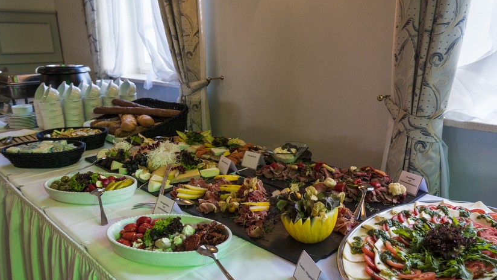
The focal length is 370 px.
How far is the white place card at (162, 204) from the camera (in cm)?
108.9
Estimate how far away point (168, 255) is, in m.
0.845
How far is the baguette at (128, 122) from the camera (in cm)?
193.5
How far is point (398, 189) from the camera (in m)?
1.165
